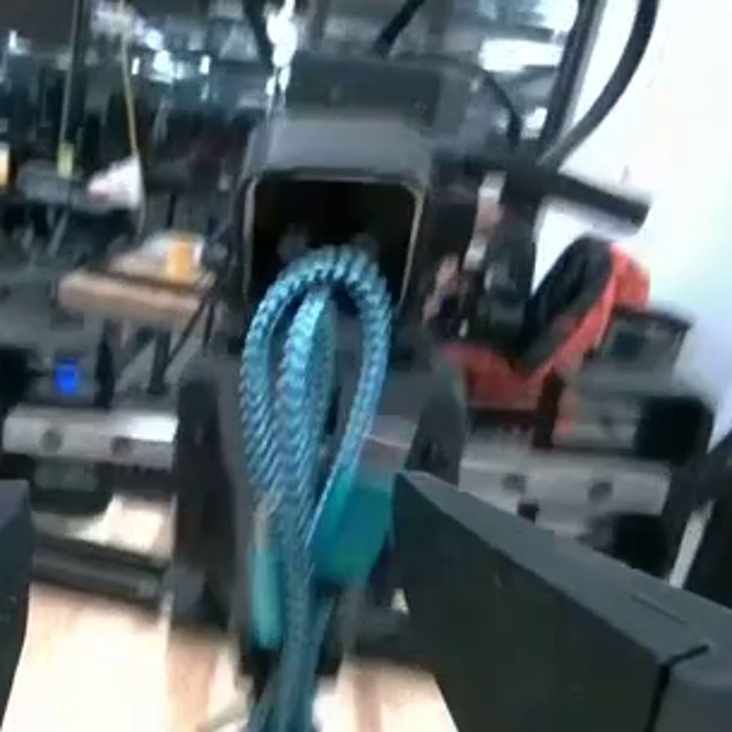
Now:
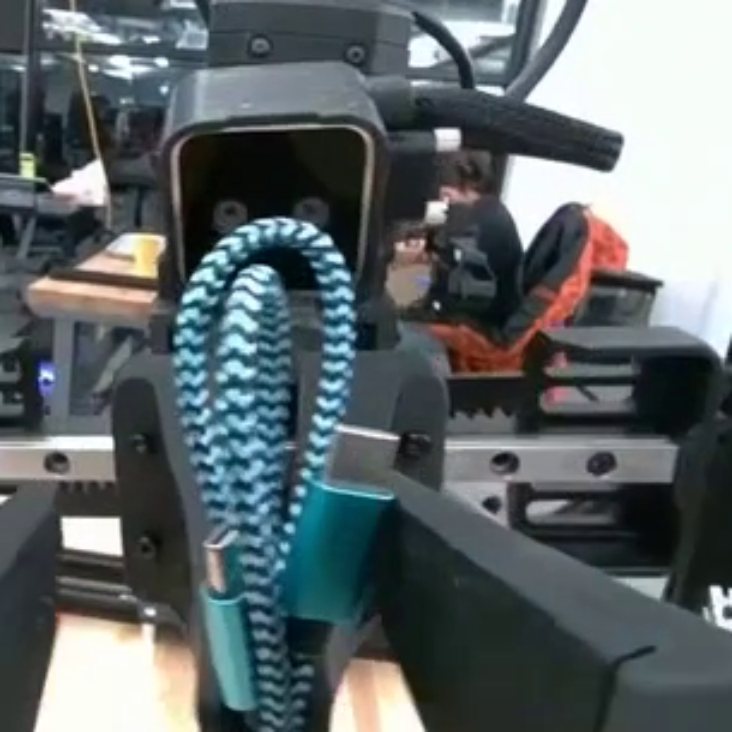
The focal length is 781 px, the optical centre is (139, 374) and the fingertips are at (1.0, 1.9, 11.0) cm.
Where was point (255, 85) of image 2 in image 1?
[324, 136]
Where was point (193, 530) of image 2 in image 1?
[241, 506]
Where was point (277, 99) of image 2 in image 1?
[341, 152]
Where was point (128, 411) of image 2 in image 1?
[192, 408]
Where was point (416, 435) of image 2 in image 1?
[437, 447]
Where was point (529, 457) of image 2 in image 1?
[535, 481]
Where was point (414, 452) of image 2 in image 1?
[433, 463]
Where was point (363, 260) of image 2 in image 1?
[405, 295]
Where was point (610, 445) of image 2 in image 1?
[610, 476]
